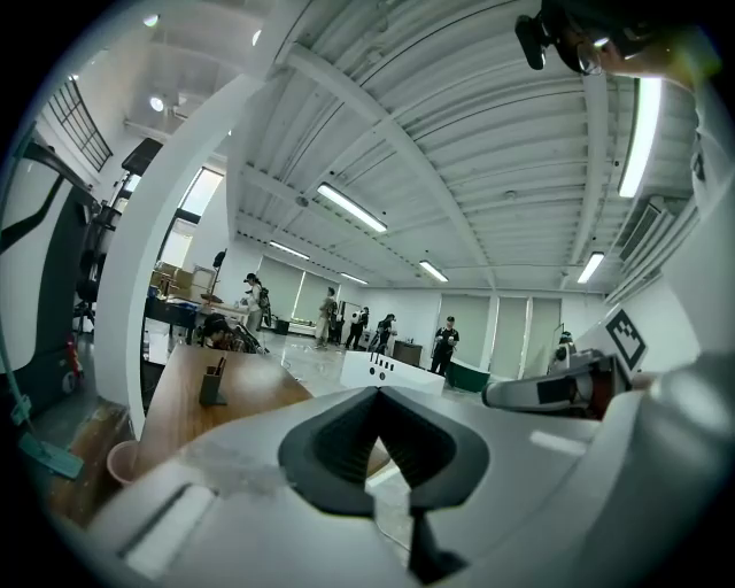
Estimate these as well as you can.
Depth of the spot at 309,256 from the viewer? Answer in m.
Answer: About 4.95m.
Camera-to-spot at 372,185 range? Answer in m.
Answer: About 2.11m.
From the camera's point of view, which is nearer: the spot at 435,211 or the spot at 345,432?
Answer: The spot at 345,432.
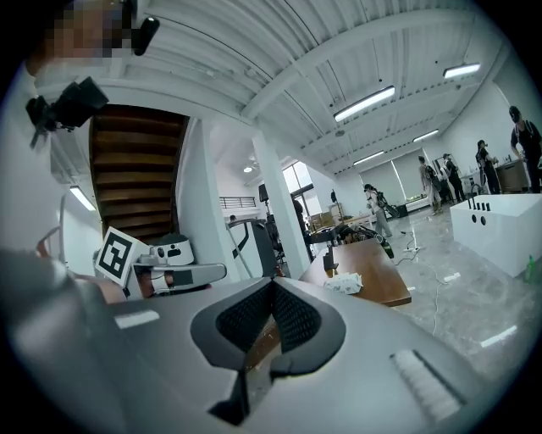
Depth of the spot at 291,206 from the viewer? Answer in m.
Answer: About 1.74m.
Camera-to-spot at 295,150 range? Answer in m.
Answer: About 2.74m.
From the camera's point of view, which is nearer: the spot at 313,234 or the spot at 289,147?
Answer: The spot at 313,234.
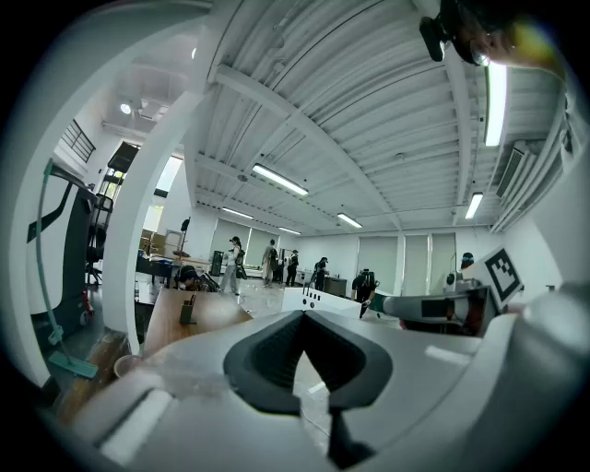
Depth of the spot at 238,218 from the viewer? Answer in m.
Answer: About 5.41m.
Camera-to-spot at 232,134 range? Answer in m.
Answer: About 1.80m.
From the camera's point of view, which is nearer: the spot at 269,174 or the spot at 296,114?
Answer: The spot at 296,114.
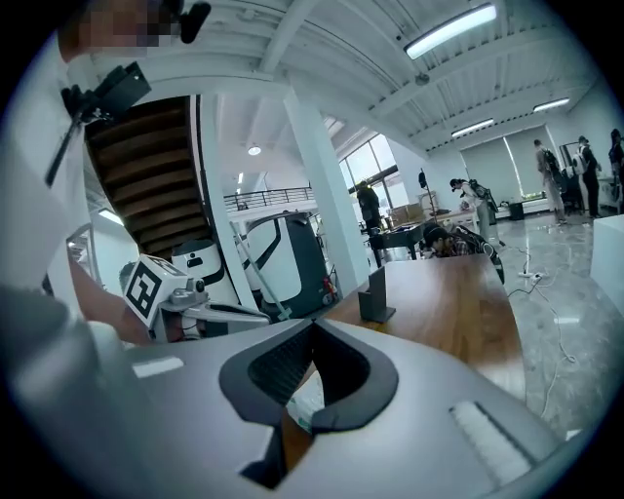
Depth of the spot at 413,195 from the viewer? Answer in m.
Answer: About 4.91m.
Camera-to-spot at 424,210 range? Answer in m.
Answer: About 4.55m.
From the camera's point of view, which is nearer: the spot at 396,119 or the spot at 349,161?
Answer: The spot at 396,119.
